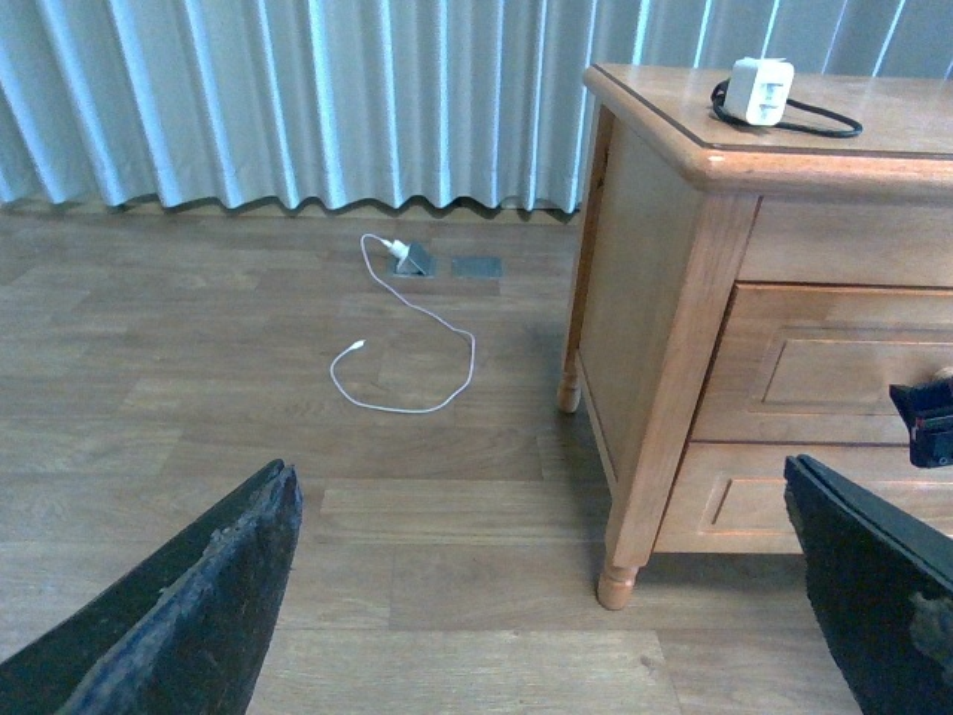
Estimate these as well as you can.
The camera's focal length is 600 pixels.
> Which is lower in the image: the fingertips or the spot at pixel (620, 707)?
The spot at pixel (620, 707).
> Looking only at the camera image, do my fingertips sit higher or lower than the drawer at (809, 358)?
Lower.
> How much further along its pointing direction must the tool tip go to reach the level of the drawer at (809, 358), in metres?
0.329 metres.
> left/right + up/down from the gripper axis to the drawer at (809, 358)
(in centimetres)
25.4 centimetres to the right; 16.2 centimetres down.
